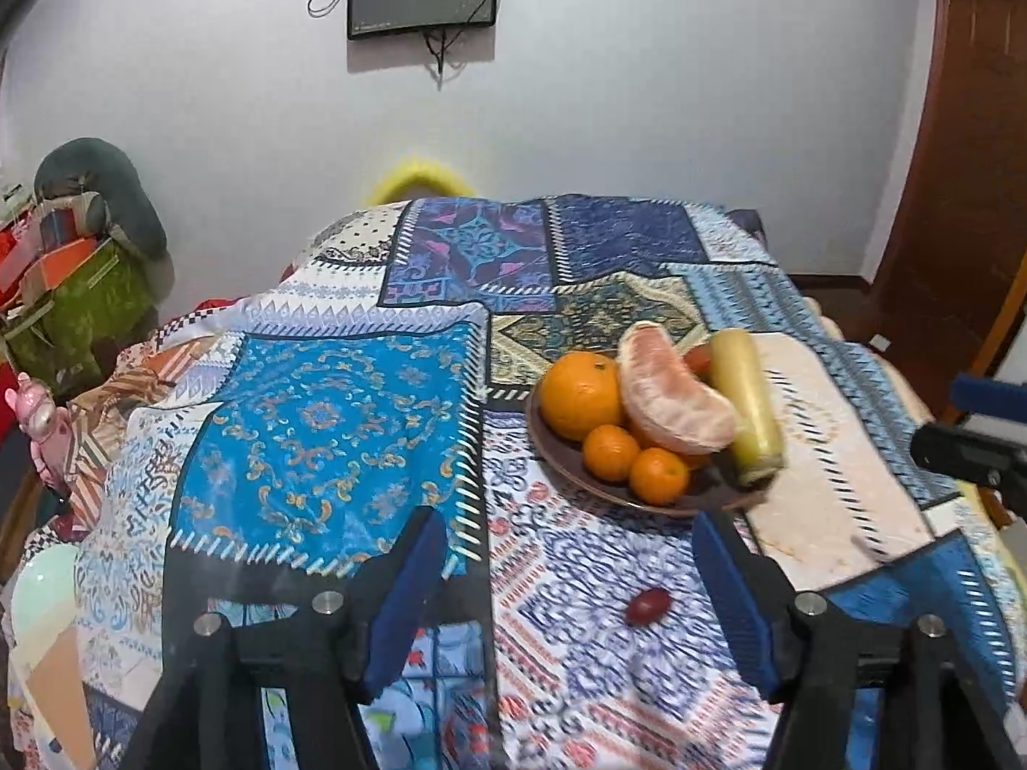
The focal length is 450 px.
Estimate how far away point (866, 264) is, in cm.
189.3
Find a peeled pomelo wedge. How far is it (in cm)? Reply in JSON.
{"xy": [685, 416], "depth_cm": 25.1}
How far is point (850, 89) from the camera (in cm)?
123.8
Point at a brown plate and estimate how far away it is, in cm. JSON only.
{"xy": [714, 488], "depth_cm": 28.7}
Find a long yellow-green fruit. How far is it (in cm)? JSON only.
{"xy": [758, 449], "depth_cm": 26.2}
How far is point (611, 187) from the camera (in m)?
1.349
